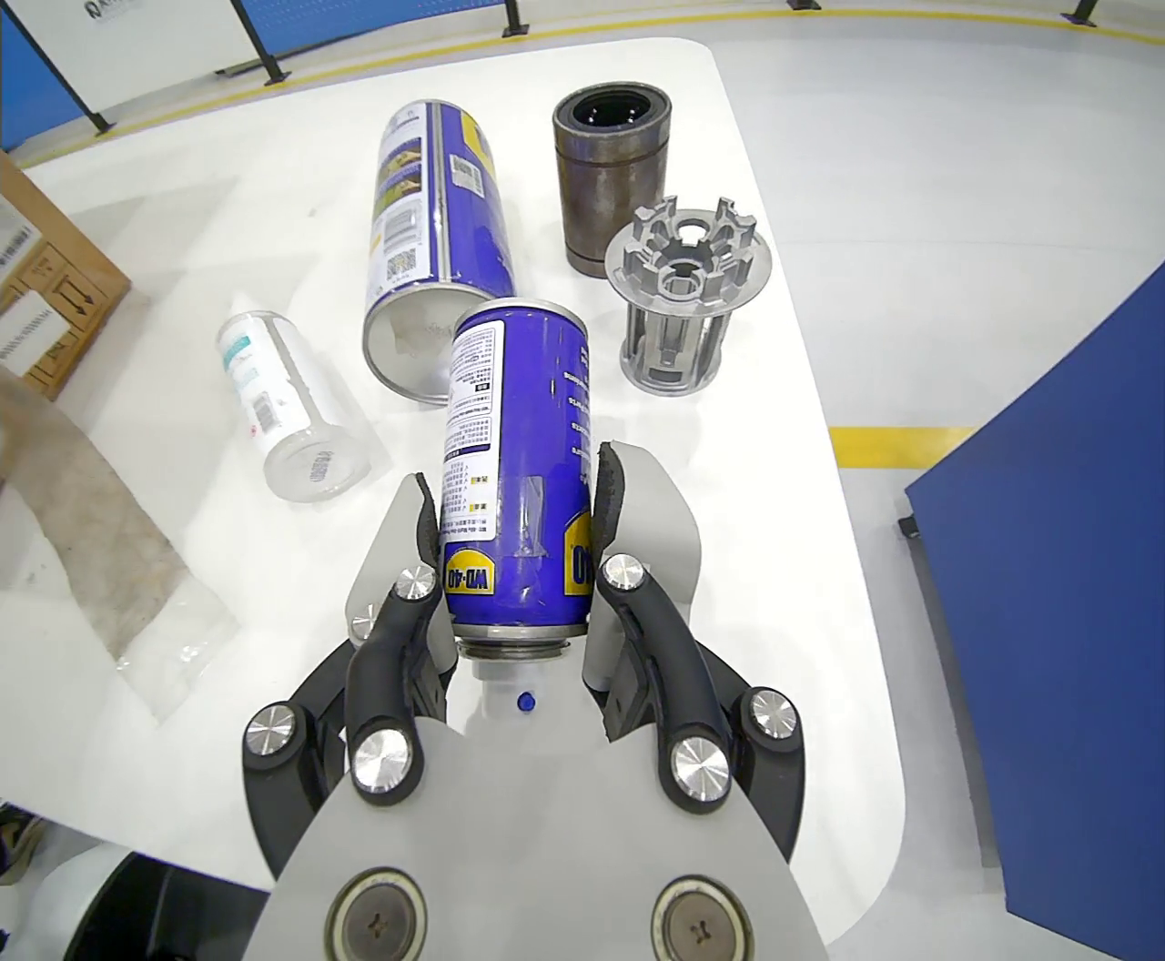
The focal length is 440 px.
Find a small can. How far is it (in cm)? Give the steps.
Location: (439, 251)
Edges: (369, 247), (510, 258)
Span in the image = √((510 - 369)² + (258 - 247)²) = 141 px
Actual span ≈ 5.8 cm
Depth = focal length × actual span / span in the image = 440 × 5.8 / 141 = 18.1 cm
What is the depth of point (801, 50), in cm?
164.1
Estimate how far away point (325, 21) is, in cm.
206.4
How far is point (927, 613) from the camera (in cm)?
72.0
